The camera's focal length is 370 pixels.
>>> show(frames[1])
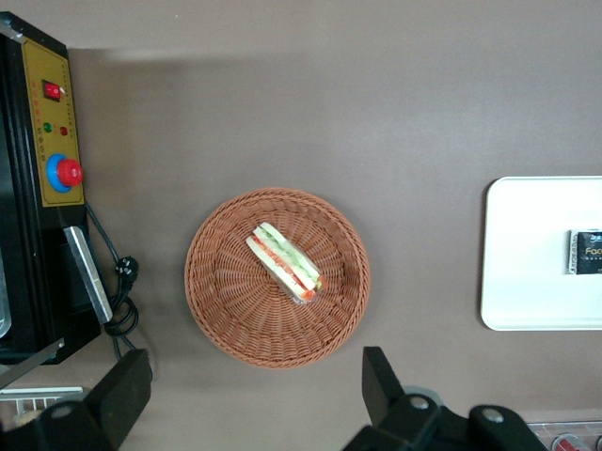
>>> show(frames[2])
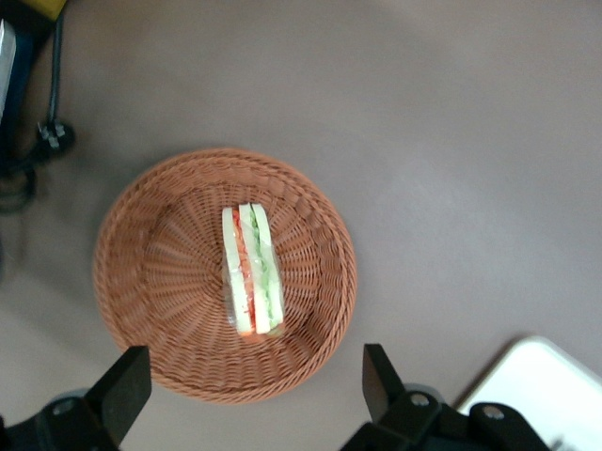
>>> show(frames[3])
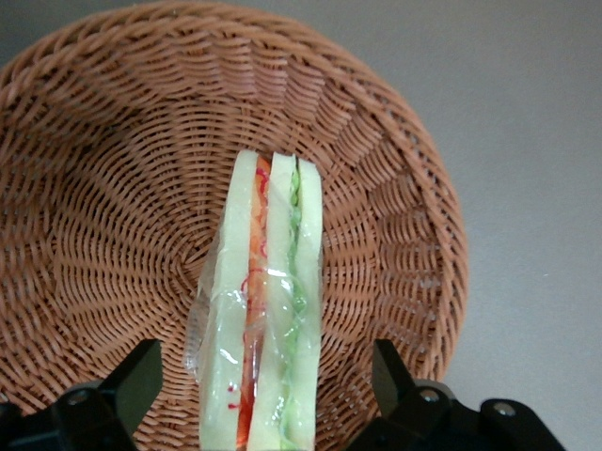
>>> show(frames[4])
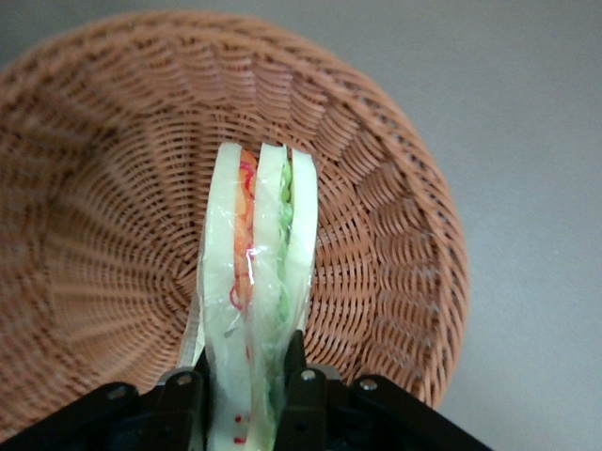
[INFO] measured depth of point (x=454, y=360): 0.195 metres
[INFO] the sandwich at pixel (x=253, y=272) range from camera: 0.143 metres
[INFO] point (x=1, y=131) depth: 0.184 metres
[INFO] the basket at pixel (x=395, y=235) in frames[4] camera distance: 0.209 metres
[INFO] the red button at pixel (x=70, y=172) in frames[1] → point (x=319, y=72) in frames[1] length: 0.422 metres
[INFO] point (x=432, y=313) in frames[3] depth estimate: 0.204 metres
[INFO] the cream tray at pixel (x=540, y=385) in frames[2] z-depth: 0.479 metres
